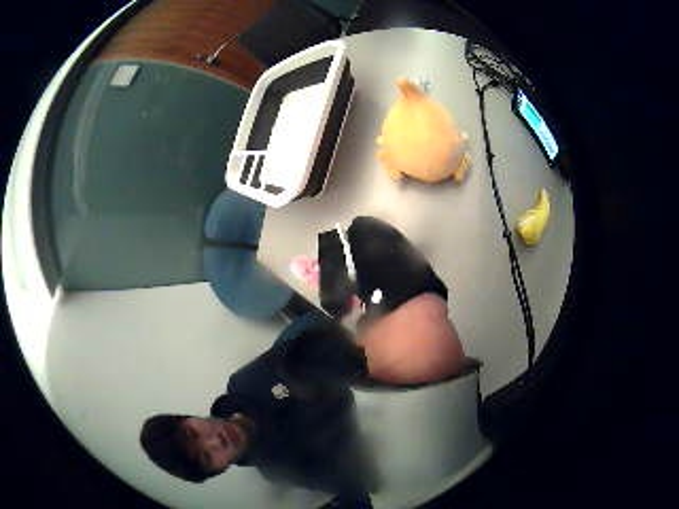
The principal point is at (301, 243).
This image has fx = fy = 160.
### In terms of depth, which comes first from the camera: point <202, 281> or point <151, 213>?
Point <151, 213>.

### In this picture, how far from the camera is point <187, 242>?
1139 mm.

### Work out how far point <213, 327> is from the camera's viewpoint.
1049 mm.

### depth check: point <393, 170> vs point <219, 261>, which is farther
Point <219, 261>.

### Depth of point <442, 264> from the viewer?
201 mm.

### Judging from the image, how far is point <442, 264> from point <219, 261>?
1306 mm.

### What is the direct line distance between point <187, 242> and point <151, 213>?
368 mm.

